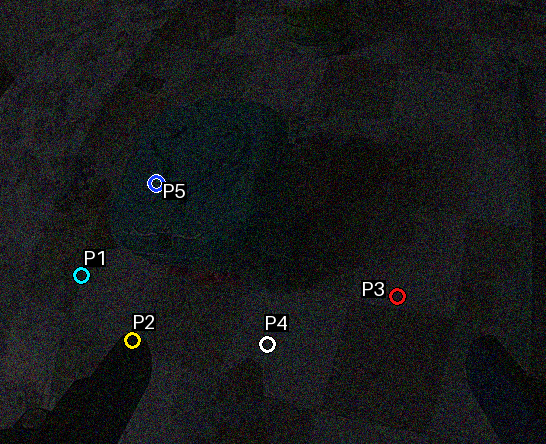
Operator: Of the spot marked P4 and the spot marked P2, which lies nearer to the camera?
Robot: spot marked P2
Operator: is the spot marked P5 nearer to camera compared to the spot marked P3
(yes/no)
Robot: yes
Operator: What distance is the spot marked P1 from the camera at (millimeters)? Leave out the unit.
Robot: 249
